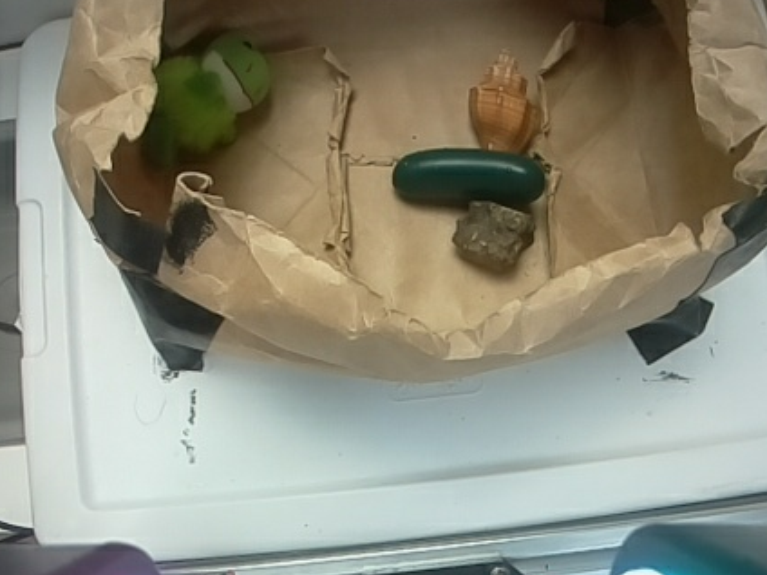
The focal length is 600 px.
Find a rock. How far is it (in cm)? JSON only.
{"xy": [491, 237], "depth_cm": 28.0}
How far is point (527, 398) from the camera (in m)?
0.290
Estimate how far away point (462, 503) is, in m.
0.286
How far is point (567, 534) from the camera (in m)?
0.281
